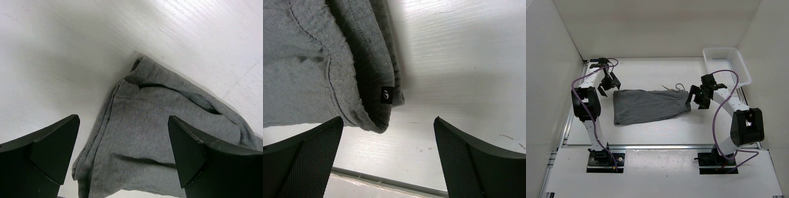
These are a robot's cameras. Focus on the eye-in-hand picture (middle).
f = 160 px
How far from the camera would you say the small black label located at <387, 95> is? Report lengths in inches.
6.7
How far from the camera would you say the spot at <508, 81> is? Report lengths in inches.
5.7
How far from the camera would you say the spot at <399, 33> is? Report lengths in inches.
6.0
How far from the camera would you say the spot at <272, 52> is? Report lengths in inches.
8.5
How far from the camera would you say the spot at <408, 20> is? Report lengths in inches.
5.7
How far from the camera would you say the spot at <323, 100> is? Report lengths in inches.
8.4
